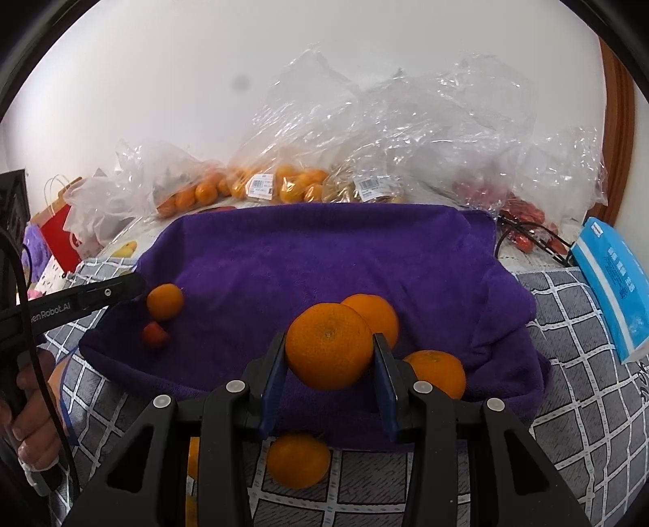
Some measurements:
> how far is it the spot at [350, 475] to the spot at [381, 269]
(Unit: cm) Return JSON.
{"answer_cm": 16.2}
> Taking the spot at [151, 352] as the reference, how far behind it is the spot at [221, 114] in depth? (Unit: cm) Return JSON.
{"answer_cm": 19.6}
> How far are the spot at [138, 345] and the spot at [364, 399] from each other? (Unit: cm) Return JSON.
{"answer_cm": 18.9}
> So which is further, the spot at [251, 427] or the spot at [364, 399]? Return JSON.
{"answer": "spot at [364, 399]"}
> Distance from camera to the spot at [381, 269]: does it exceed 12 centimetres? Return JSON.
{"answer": true}
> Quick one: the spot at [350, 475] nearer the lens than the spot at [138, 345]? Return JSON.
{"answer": true}
